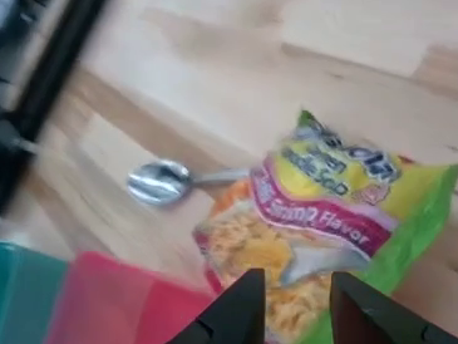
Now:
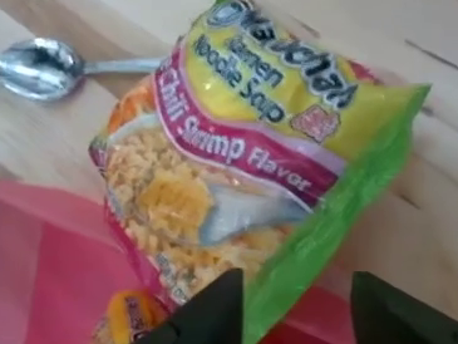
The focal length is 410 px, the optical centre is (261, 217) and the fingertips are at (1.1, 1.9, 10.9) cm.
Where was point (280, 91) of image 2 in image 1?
[345, 175]
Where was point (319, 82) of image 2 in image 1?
[374, 168]
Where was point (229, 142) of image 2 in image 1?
[305, 210]
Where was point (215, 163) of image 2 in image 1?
[294, 227]
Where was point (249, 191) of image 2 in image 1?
[320, 245]
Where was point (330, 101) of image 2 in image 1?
[383, 180]
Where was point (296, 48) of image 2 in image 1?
[356, 148]
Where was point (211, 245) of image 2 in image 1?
[289, 286]
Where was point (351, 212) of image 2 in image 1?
[404, 262]
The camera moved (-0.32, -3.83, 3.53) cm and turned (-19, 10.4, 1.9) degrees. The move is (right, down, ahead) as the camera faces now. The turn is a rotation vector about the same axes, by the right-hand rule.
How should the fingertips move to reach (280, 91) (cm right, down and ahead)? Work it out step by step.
Match in image 1: (345, 175)
Lens distortion: small
Without the rotation = (345, 175) rotated by (19, -10.4, -1.9) degrees = (269, 28)
Disparity in y = 28 − 91 = -63 px
Pixels from centre = 28 − 217 = -189 px
Depth = (focal length × move down − pixels from centre × move ahead) ÷ disparity = (410 × (-3.83) − (-189) × 3.53) ÷ (-63) = (-1570.3 − (-667.17)) ÷ (-63) = -903.13 ÷ (-63) = 14.3 cm
Right of the camera = (x − centre x) × depth ÷ focal length = (280 − 261) × 14.3 ÷ 410 = 0.7 cm
Down from the camera = (y − centre y) × depth ÷ focal length = (91 − 217) × 14.3 ÷ 410 = -4.4 cm
From the fingertips = (right, down, depth) − fingertips = (0.7, -4.4, 14.3) − (1.1, 1.9, 10.9) = (-0.4, -6.3, 3.4) cm
Between the fingers? no
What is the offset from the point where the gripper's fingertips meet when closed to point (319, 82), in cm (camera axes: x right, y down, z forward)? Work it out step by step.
Match in image 1: (374, 168)
Lens distortion: small
Without the rotation = (374, 168) rotated by (19, -10.4, -1.9) degrees = (299, 20)
Disparity in y = 20 − 82 = -62 px
Pixels from centre = 20 − 217 = -197 px
Depth = (focal length × move down − pixels from centre × move ahead) ÷ disparity = (410 × (-3.83) − (-197) × 3.53) ÷ (-62) = (-1570.3 − (-695.41)) ÷ (-62) = -874.89 ÷ (-62) = 14.1 cm
Right of the camera = (x − centre x) × depth ÷ focal length = (319 − 261) × 14.1 ÷ 410 = 2.0 cm
Down from the camera = (y − centre y) × depth ÷ focal length = (82 − 217) × 14.1 ÷ 410 = -4.6 cm
From the fingertips = (right, down, depth) − fingertips = (2.0, -4.6, 14.1) − (1.1, 1.9, 10.9) = (0.9, -6.5, 3.2) cm
Between the fingers? no
